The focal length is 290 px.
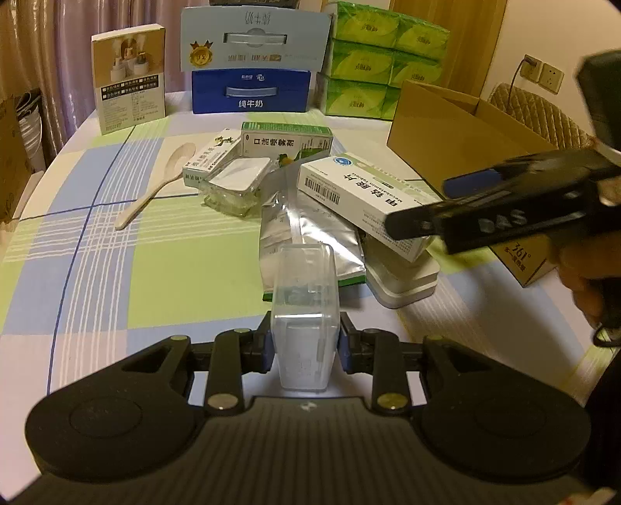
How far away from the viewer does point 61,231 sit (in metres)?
0.240

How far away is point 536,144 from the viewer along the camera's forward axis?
377mm

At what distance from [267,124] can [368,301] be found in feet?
0.821

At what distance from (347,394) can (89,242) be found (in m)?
0.283

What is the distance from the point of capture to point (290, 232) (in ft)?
0.764

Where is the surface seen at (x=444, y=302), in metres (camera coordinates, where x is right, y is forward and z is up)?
(0.127, 0.251, -0.051)

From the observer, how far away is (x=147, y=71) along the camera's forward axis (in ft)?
1.246

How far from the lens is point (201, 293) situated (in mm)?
225

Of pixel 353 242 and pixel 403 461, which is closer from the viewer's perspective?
pixel 403 461

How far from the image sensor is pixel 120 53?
0.322 meters

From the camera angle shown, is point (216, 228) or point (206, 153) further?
point (206, 153)

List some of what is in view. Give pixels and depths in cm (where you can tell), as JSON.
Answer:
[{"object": "clear box", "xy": [305, 311]}, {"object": "foil pouch", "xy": [311, 233], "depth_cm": 22.9}]

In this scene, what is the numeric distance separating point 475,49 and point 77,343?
1236mm

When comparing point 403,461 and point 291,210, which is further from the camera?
point 291,210

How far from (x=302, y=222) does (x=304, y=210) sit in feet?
0.042

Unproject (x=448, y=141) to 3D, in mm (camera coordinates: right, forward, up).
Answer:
(192, 350, 150)

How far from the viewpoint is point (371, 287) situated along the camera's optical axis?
248 millimetres

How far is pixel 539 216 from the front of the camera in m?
0.095
